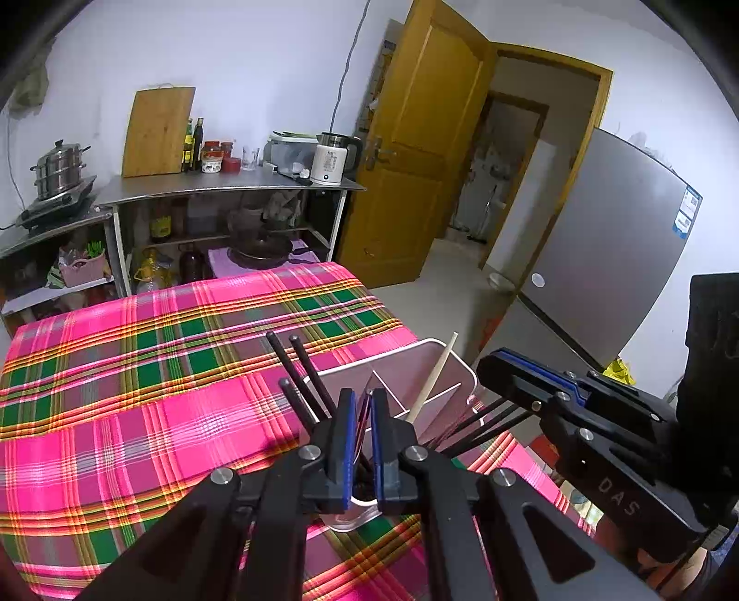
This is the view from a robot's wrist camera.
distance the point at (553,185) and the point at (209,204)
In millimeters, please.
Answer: 2798
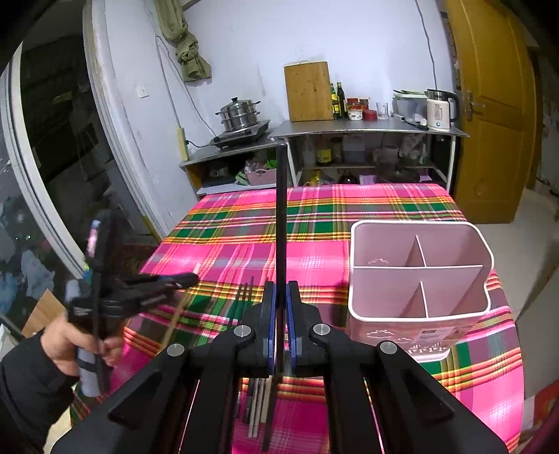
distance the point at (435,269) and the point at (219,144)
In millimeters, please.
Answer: 1339
